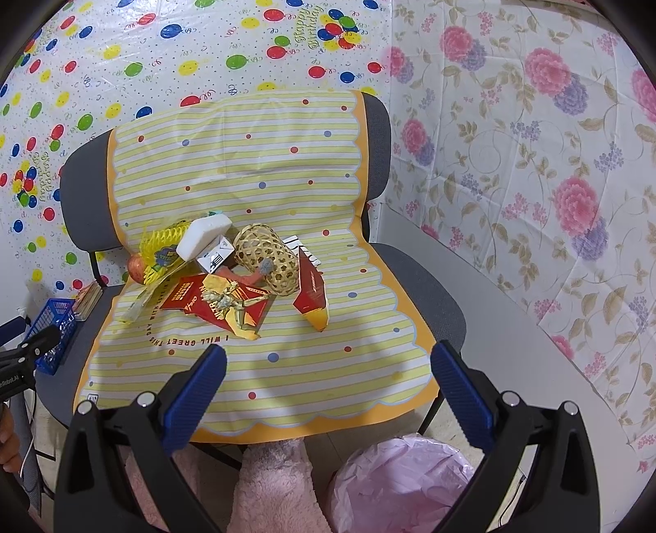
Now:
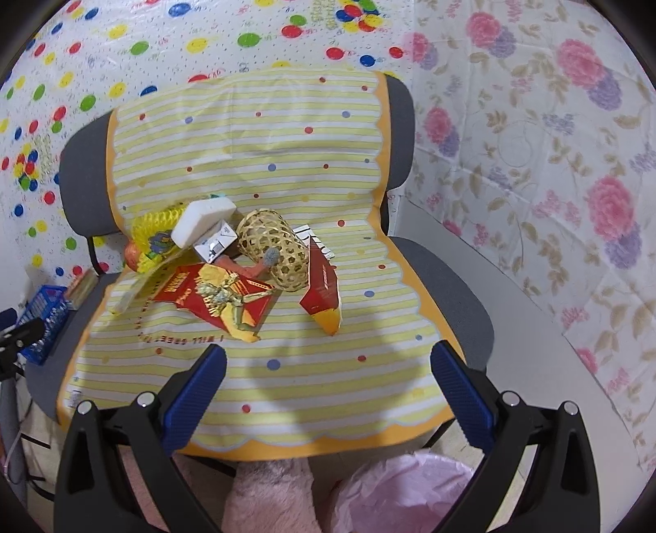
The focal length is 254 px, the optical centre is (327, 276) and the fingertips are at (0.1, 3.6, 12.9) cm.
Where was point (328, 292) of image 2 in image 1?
[316, 295]
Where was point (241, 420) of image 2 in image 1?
[248, 406]
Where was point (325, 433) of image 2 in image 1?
[319, 414]
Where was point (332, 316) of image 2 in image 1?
[320, 315]
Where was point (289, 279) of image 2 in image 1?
[282, 285]
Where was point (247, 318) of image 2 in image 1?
[249, 320]
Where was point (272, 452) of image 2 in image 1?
[276, 433]
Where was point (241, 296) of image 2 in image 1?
[241, 301]
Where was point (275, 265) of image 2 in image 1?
[270, 273]
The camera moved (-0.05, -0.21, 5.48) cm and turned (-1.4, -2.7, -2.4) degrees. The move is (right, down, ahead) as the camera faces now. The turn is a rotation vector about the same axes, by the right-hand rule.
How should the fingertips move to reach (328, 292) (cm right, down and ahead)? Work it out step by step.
Same point in image 1: (316, 295)
Lens distortion: small
Without the rotation = (316, 295) rotated by (1.4, 2.7, 2.4) degrees = (327, 289)
Parallax in y = 289 - 292 = -3 px, too small to triangulate
Estimated depth ≈ 29.8 cm
Right of the camera = (x - centre x) · depth / focal length = (328 - 327) · 29.8 / 254 = 0.1 cm
Down from the camera = (y - centre y) · depth / focal length = (292 - 276) · 29.8 / 254 = 1.9 cm
From the fingertips = (right, down, depth) - fingertips = (0.1, 1.9, 29.8) - (0.1, 3.6, 12.9) = (0.0, -1.7, 16.9) cm
Between the fingers? no
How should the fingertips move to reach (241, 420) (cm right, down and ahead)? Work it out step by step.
Same point in image 1: (248, 406)
Lens distortion: too large to triangulate
Estimated depth ≈ 22.2 cm
Right of the camera ≈ -9.0 cm
Down from the camera ≈ 14.9 cm
From the fingertips = (right, down, depth) - fingertips = (-9.0, 14.9, 22.2) - (0.1, 3.6, 12.9) = (-9.1, 11.3, 9.3) cm
Between the fingers? no
